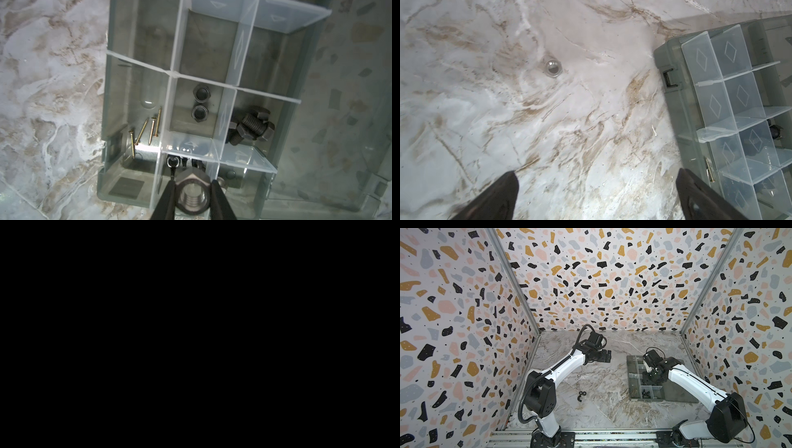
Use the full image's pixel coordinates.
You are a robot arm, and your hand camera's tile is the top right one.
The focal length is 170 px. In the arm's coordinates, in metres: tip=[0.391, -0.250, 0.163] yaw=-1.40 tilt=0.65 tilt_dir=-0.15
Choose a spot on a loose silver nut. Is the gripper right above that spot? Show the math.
Loose silver nut: pixel (553, 69)
Spot straight below the gripper: (571, 141)
Error right in the image ≈ -0.029 m
Error up in the image ≈ 0.097 m
Image right, in the arm's axes = (cos(yaw), sin(yaw)) = (cos(-1.40), sin(-1.40)) = (0.170, -0.985)
Image up, in the arm's axes = (-sin(yaw), cos(yaw)) = (0.985, 0.170)
Move = error right × image right + error up × image up = -0.029 × (0.170, -0.985) + 0.097 × (0.985, 0.170) = (0.091, 0.045) m
Goal = tip + move = (0.391, -0.250) + (0.091, 0.045) = (0.482, -0.205) m
Distance to move = √(0.091² + 0.045²) = 0.102 m
Lined up (within 0.02 m)? 0.102 ≥ 0.02, so no
